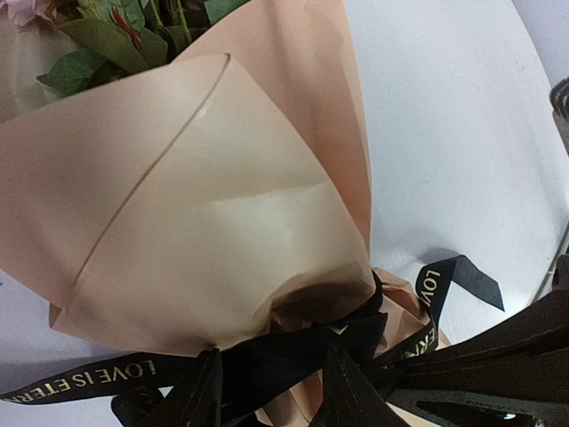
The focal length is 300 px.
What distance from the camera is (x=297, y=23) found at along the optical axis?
0.424ft

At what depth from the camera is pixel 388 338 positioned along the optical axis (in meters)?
0.124

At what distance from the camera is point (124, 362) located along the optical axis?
0.137 m

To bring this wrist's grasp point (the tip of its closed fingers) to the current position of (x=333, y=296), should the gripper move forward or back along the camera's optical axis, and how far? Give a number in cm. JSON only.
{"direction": "forward", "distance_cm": 2.5}

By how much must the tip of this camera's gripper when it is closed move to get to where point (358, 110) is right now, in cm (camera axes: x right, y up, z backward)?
(4.0, 9.9, -4.6)

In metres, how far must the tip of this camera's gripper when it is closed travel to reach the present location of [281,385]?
0.009

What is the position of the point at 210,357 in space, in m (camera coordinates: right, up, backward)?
(-0.020, -0.046, -0.084)

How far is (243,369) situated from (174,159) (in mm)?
73

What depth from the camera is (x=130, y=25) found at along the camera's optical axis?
103 mm

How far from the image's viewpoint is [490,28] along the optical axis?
0.961 ft

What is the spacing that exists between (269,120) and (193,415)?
0.243ft

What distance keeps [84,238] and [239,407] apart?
7.7cm

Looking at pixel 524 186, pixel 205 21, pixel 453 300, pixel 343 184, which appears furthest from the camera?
pixel 524 186

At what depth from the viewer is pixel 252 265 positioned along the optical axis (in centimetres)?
7.8

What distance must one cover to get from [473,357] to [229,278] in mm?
89

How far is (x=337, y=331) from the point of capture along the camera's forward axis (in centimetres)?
10.1

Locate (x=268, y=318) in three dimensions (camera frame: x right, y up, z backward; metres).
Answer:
(-0.003, -0.035, -0.093)

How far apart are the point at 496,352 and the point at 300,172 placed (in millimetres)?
92

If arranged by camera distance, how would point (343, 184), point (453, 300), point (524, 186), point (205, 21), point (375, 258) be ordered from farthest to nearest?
1. point (524, 186)
2. point (453, 300)
3. point (375, 258)
4. point (343, 184)
5. point (205, 21)

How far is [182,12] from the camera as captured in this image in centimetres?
11.6

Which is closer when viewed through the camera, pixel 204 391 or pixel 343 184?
pixel 204 391

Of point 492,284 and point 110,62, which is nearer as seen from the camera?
point 110,62

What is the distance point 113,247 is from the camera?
0.063 m

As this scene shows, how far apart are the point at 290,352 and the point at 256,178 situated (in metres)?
0.061

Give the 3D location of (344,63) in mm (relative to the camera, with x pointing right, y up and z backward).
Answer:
(34, 72, -137)

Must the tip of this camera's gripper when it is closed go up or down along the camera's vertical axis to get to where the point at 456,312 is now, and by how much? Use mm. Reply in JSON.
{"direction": "down", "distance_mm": 44}

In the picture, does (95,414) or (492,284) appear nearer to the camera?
(95,414)
